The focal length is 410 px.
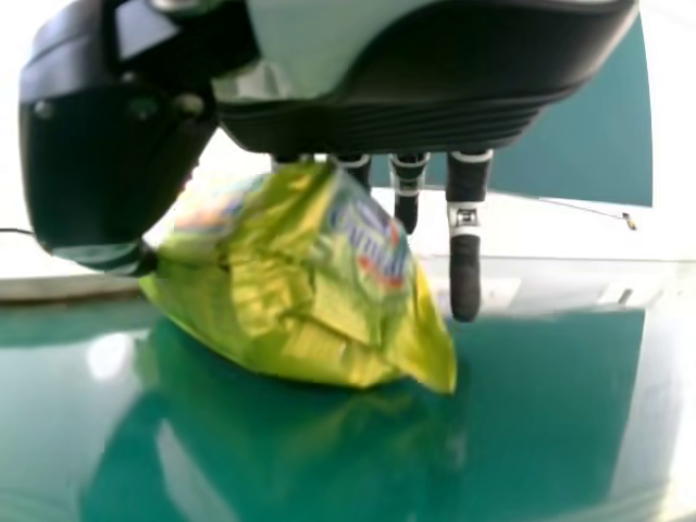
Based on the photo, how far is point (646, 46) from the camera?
67.0 cm

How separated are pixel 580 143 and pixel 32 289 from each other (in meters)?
0.774

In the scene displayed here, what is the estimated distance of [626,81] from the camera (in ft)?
2.194

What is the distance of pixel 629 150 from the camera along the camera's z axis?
680 mm

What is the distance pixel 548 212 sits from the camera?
62.5 cm

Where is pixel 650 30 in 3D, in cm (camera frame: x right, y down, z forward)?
(59.9, -49.5, 67.0)

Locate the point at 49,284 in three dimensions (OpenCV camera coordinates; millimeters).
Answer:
(-149, 11, 154)

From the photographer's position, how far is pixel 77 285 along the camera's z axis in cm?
16.7

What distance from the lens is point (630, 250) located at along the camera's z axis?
608 mm

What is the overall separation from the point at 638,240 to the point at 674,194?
208 millimetres

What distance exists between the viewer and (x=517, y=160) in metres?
0.653

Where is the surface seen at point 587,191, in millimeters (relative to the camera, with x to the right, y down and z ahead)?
(389, -125, 674)

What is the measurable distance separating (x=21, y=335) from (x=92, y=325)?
0.032 metres

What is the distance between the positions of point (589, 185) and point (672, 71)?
377 mm

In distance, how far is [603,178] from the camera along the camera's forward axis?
677 mm

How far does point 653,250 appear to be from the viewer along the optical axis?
0.617 m

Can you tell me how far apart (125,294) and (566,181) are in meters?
0.688

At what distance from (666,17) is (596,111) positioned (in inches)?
14.47
